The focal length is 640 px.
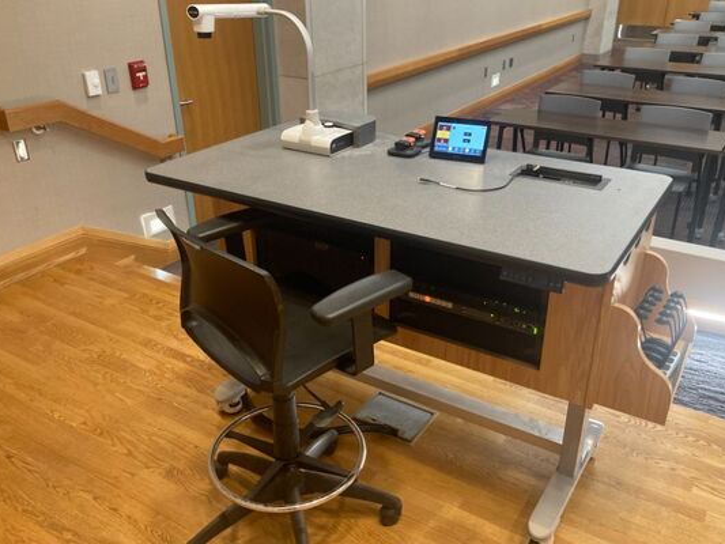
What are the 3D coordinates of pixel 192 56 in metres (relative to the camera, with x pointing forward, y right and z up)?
(3.74, -0.98, 1.24)

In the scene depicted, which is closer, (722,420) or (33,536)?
(33,536)

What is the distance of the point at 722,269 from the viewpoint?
3058 millimetres

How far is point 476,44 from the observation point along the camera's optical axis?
6.64m

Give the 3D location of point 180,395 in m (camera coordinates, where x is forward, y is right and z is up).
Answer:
(2.40, -0.67, -0.45)

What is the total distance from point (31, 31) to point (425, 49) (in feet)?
12.2

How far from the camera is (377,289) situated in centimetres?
147

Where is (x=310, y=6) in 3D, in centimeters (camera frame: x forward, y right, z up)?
(392, -31, 161)

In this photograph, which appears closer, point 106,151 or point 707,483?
point 707,483

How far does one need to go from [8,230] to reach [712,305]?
340 cm

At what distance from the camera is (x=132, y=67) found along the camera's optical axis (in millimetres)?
3361

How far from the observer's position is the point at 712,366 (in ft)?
9.48

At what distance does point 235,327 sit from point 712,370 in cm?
232

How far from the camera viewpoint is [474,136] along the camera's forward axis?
206cm

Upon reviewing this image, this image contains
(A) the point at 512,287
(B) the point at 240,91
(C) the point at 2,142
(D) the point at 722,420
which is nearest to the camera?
(A) the point at 512,287

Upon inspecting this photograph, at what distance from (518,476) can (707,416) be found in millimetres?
830

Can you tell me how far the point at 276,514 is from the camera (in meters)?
1.88

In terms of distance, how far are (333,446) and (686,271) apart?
2.07 metres

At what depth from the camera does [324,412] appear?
1.70 metres

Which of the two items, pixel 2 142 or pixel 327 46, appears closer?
pixel 2 142

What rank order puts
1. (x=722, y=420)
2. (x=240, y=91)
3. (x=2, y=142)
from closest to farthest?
(x=722, y=420)
(x=2, y=142)
(x=240, y=91)

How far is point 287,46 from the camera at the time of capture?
4.02m

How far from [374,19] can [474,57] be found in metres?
2.07
